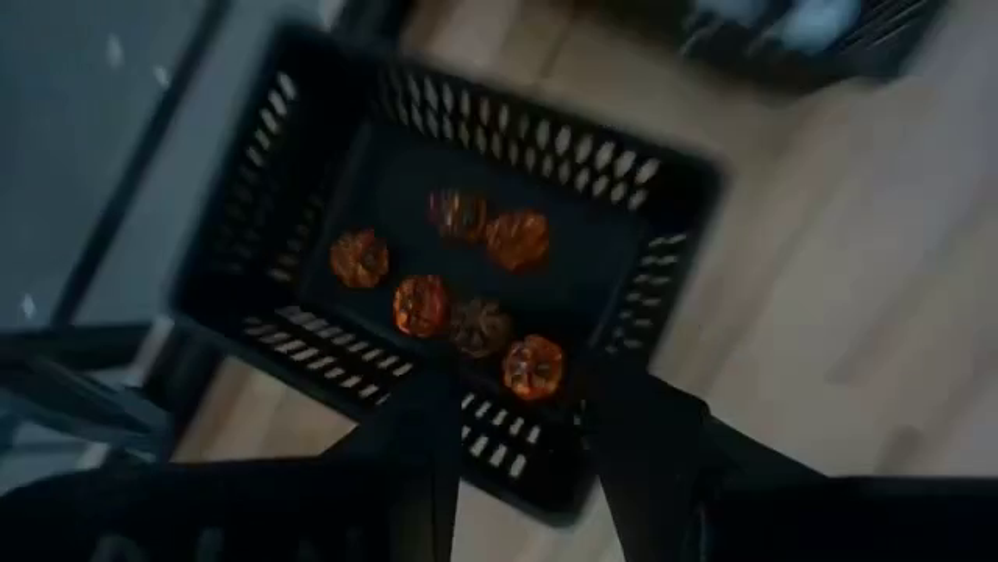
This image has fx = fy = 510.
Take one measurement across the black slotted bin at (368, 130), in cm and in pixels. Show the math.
True span ≈ 14.7 cm
Edge pixels: (219, 169), (649, 351)
Span in the image = √((649 − 219)² + (351 − 169)²) = 467 px
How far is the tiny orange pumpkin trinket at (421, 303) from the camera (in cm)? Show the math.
True span ≈ 2.3 cm
Edge pixels: (421, 275), (421, 336)
Span in the image = 336 − 275 = 61 px
Distance from the camera = focal length × true span ÷ span in the image = 510 × 2.3 ÷ 61 = 19.2 cm
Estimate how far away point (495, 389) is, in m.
0.189
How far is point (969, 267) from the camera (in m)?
0.164
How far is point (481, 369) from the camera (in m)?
0.192
